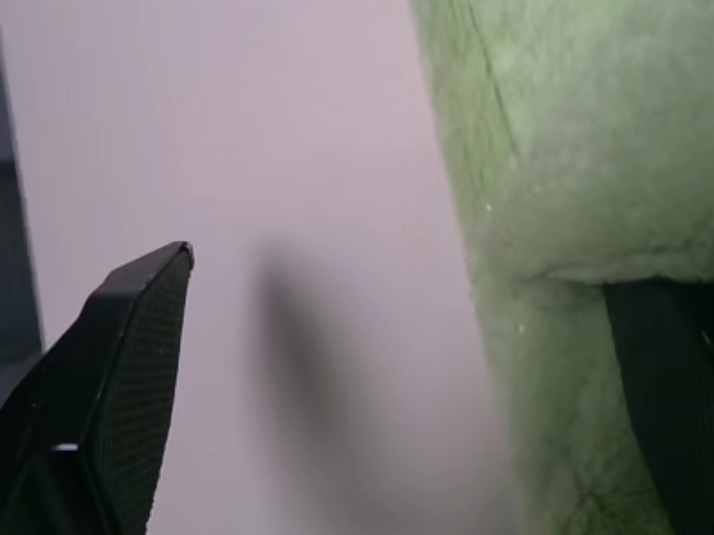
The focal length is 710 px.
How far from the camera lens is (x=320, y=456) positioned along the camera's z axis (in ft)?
0.636

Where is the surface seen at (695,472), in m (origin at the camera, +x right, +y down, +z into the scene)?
(0.043, 0.026, 0.093)

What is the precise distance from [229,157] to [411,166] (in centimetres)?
4.7

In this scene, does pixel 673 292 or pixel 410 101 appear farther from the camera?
pixel 410 101

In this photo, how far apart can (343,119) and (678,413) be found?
0.102 metres

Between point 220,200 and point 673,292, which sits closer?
point 673,292

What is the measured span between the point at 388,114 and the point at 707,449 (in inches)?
4.05

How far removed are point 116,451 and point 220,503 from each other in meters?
0.124

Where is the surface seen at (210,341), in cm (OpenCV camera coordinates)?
(-4.0, 2.0, 19.4)

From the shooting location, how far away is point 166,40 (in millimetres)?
175

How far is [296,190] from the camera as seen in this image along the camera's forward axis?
0.582 feet

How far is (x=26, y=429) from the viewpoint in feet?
0.271

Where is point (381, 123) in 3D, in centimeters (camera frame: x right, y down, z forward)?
(0.6, -3.4, 16.8)

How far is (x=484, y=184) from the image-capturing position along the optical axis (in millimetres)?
162

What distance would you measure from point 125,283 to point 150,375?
0.048ft

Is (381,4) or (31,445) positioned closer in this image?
(31,445)

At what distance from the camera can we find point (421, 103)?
16.4 cm

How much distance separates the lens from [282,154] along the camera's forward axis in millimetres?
176

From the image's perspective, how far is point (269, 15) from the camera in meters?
0.168

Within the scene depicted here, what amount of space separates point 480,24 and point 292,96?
4.8cm

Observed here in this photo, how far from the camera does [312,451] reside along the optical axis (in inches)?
7.63
